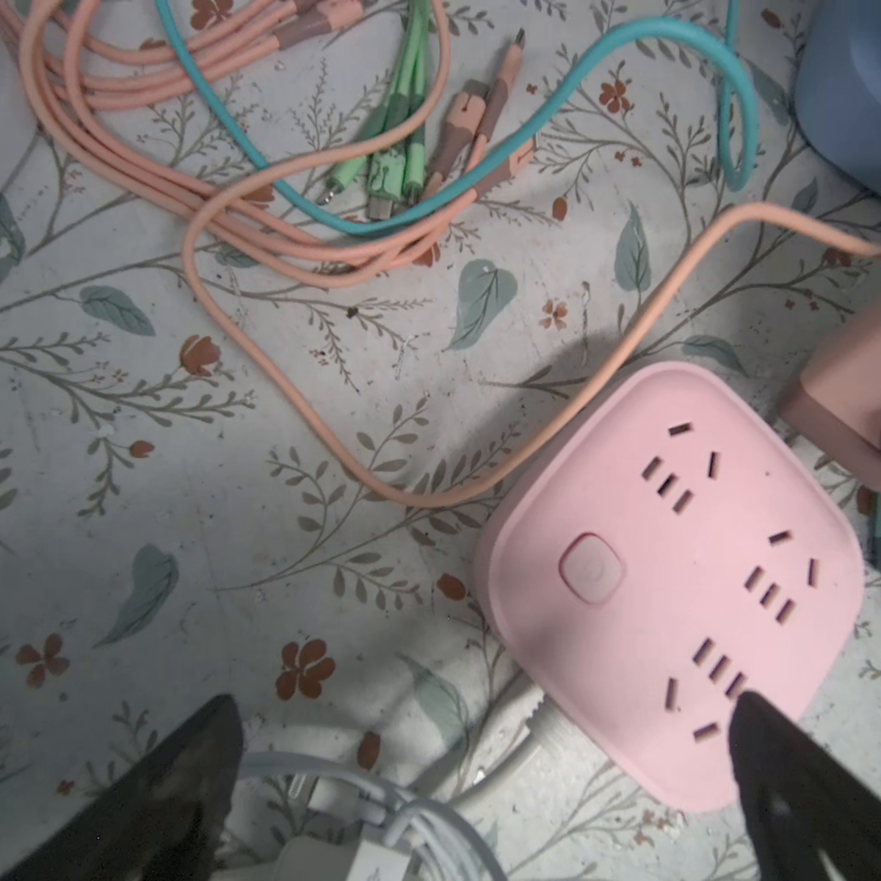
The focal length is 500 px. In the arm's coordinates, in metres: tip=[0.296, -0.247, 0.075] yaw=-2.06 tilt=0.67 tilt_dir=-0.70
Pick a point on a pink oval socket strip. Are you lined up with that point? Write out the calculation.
Pink oval socket strip: pixel (671, 564)
Where the gripper would land if lowered vertically: (447, 653)
Error right in the picture ~ 0.060 m
Error up in the picture ~ 0.026 m
Picture right, in the arm's axes = (cos(yaw), sin(yaw)) = (cos(-2.06), sin(-2.06)) = (-0.470, -0.883)
Picture up, in the arm's axes = (-sin(yaw), cos(yaw)) = (0.883, -0.470)
Move = error right * picture right + error up * picture up = 0.060 * (-0.470, -0.883) + 0.026 * (0.883, -0.470) = (-0.005, -0.065) m
Goal = tip + move = (0.296, -0.247) + (-0.005, -0.065) = (0.291, -0.312) m
Distance to move = sqrt((-0.005)**2 + (-0.065)**2) = 0.065 m
Lined up (within 0.02 m)? 0.065 >= 0.02, so no
